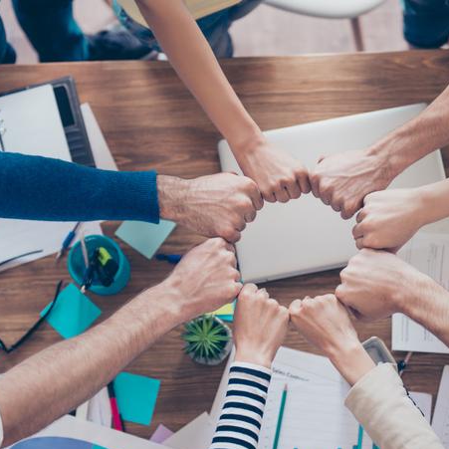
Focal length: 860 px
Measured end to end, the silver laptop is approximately 0.39 metres.
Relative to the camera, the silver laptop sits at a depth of 1.35 metres.
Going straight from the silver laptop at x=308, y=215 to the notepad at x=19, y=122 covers 0.50 metres.
